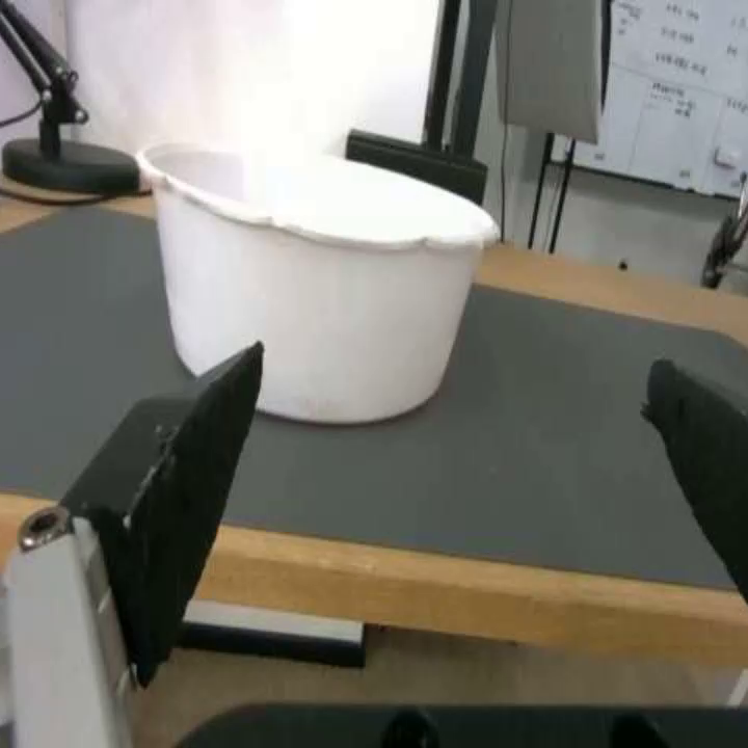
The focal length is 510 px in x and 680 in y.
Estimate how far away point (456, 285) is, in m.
0.315
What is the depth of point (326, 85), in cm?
77.2
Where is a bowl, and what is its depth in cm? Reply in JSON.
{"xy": [317, 290], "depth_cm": 26.9}
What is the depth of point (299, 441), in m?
0.300
